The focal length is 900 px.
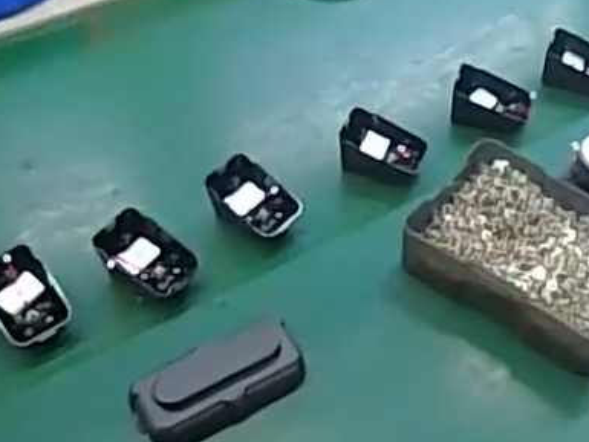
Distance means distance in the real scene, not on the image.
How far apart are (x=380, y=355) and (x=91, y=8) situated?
530 mm

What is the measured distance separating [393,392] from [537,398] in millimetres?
98

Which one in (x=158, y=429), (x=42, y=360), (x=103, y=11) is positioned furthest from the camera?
(x=103, y=11)

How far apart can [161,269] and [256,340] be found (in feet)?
0.33

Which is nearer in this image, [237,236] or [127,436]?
[127,436]

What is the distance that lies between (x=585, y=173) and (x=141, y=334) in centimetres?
35.2

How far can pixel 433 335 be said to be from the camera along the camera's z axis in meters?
0.62

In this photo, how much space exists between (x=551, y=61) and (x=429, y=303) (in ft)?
0.95

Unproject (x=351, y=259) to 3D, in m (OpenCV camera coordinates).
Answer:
(0.041, 0.028, 0.654)

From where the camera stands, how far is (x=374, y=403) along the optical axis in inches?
23.30

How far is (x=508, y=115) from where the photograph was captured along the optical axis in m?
0.76

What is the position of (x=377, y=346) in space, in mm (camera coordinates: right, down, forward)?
(56, 84, 607)

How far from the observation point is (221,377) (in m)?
0.58

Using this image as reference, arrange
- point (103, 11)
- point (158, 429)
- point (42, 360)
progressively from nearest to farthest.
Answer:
point (158, 429), point (42, 360), point (103, 11)

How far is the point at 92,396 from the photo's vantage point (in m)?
0.59

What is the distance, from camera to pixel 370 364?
601 millimetres

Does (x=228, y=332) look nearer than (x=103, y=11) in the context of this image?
Yes

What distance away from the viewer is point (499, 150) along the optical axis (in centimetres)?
67.6

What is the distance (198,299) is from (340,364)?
115 millimetres

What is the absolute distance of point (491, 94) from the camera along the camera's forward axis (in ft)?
2.50

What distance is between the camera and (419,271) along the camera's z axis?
64.0cm

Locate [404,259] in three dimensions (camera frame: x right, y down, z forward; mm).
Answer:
(80, 28, 648)
